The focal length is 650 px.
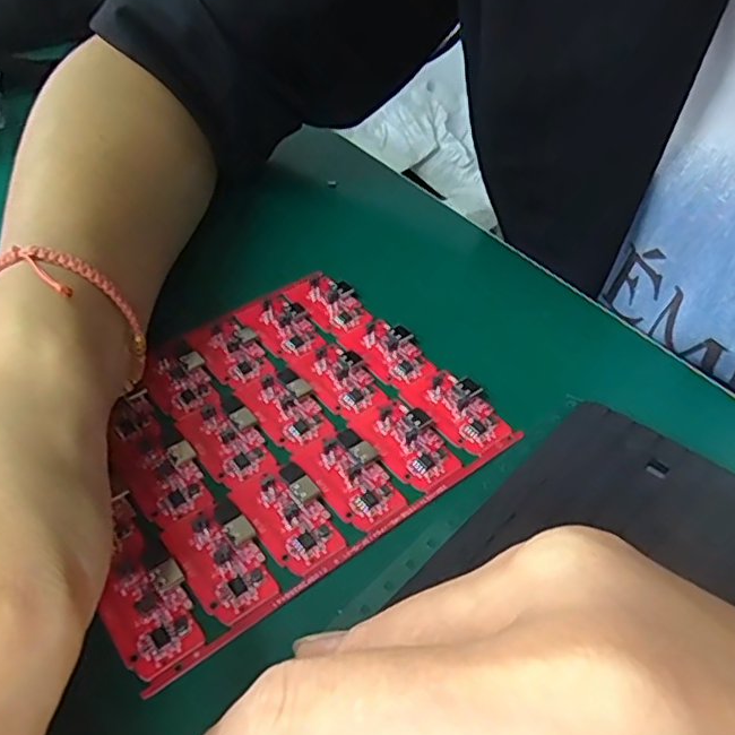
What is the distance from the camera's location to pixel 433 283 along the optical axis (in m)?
0.337

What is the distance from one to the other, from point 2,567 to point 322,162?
260 mm

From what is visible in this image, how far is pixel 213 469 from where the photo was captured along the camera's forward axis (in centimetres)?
20.0

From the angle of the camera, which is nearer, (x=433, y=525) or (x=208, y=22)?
(x=433, y=525)

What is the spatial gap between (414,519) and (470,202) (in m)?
0.692

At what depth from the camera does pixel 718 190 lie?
21.1cm

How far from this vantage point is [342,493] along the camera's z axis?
0.631 feet

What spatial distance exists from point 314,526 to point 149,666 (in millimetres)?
55

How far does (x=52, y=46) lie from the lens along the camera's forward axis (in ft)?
1.655

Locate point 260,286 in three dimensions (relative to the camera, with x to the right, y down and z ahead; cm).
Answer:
(-5.4, -4.0, 32.5)

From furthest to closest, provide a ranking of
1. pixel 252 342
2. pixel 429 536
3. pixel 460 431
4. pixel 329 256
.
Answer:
pixel 329 256
pixel 252 342
pixel 460 431
pixel 429 536

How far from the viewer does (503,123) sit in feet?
0.717

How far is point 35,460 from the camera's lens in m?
0.126

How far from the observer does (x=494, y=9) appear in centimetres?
20.5

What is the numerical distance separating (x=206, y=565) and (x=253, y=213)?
19.1 centimetres

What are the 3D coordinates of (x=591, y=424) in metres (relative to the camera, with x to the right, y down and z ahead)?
(0.071, 0.018, 0.205)

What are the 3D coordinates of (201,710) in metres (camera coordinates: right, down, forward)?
(-0.039, 0.082, 0.151)

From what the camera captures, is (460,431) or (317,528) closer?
(317,528)

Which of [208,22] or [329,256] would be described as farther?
[329,256]

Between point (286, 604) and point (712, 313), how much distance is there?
167mm

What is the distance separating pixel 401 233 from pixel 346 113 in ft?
0.211

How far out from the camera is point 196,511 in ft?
0.620

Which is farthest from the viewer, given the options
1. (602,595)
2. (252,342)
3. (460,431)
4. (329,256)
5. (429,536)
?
(329,256)
